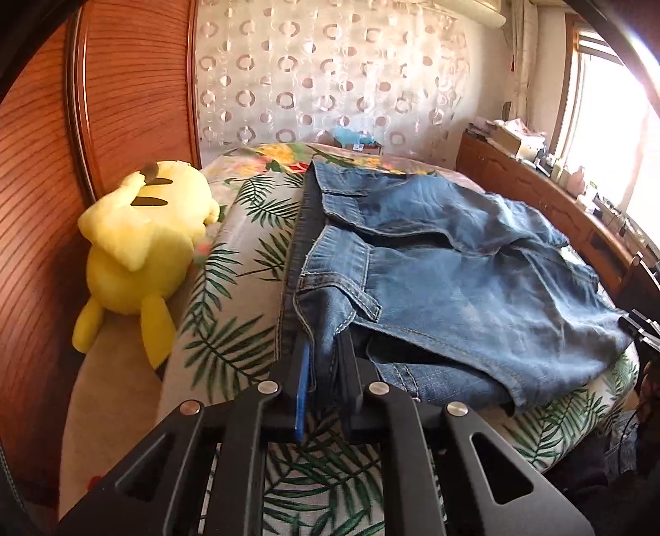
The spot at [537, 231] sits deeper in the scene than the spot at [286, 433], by 0.27 metres.
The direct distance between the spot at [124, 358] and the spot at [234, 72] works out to 1.99 metres.
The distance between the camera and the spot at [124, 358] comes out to 0.33 metres.
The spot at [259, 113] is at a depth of 1.63 metres.
